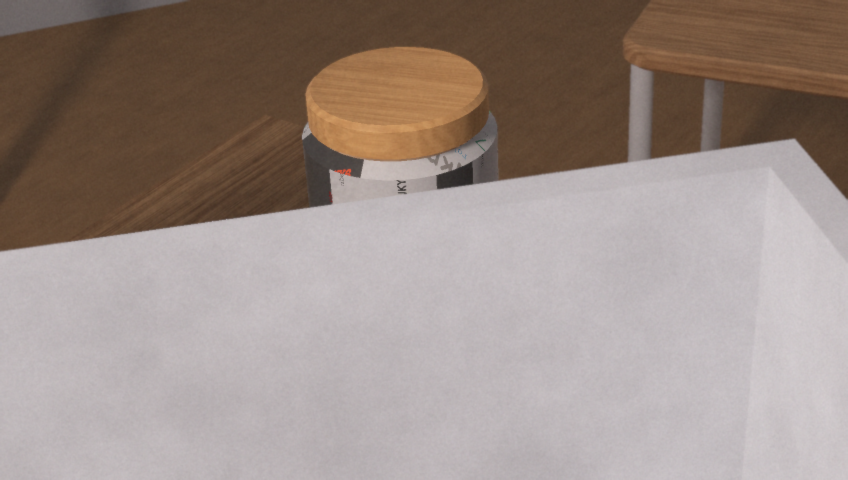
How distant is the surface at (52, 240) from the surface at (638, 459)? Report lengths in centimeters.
205.2 cm.
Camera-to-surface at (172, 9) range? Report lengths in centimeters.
307.4 cm.
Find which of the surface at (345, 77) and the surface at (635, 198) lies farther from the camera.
The surface at (345, 77).
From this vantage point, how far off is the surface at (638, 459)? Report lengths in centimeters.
38.9 cm.
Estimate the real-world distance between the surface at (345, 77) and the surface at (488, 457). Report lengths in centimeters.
23.1 cm.
